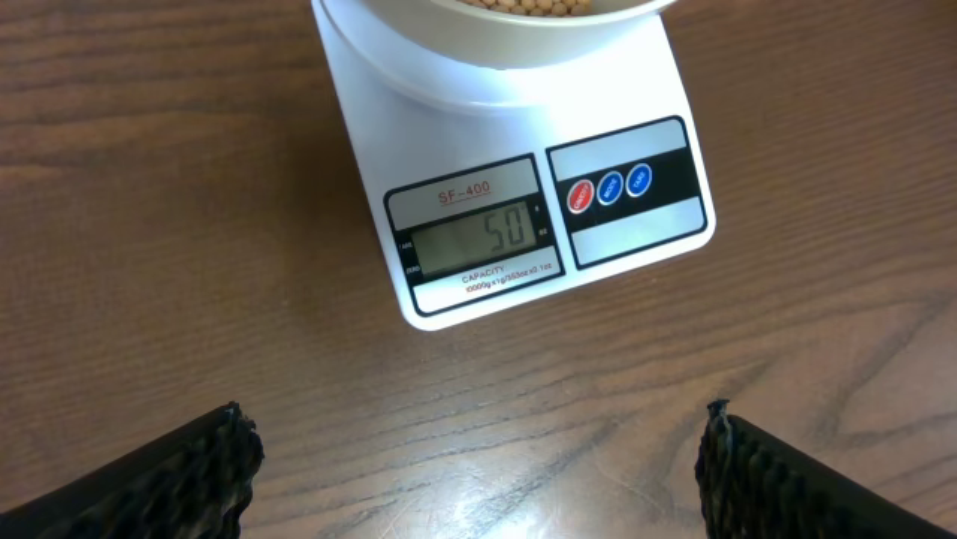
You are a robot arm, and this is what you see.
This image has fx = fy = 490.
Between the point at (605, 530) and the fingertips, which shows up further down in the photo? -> the point at (605, 530)
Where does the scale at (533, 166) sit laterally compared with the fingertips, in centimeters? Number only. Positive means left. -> -2.3
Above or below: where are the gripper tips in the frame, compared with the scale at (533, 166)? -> below
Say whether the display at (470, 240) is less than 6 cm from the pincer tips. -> nope
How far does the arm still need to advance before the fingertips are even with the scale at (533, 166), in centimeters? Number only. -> 13.8
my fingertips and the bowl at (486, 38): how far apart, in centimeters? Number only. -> 11.1
